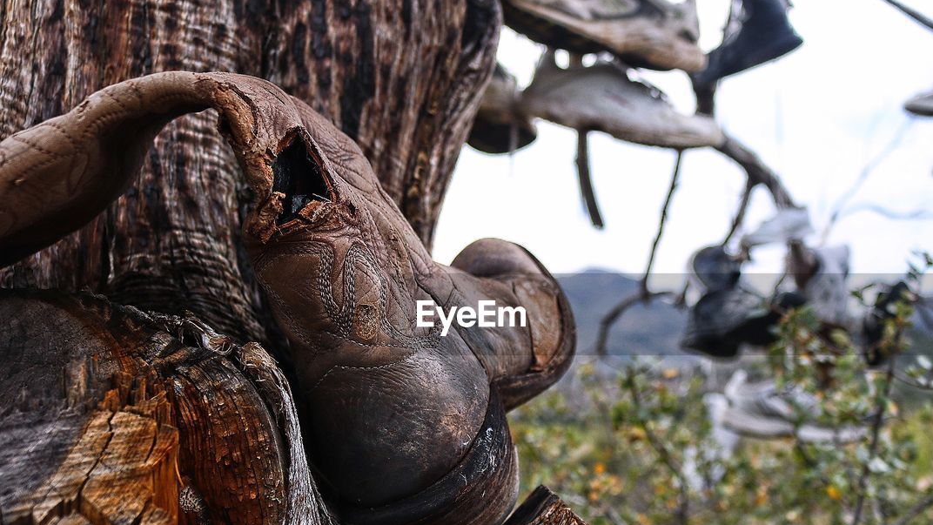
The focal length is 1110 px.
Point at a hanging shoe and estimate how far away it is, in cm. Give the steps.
Position in the image: (614, 108)
Endpoints: (532, 84), (723, 139)
Apparent size = sqrt((723 - 532)**2 + (139 - 84)**2) = 199 px
Physical size ~ 29.0 cm
Depth = focal length * physical size / apparent size = 1110 * 29.0 / 199 = 161.8 cm
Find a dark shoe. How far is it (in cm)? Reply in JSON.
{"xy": [600, 16], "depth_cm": 148.2}
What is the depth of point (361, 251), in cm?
88.7
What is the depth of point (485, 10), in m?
1.24
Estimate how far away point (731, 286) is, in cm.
201.0
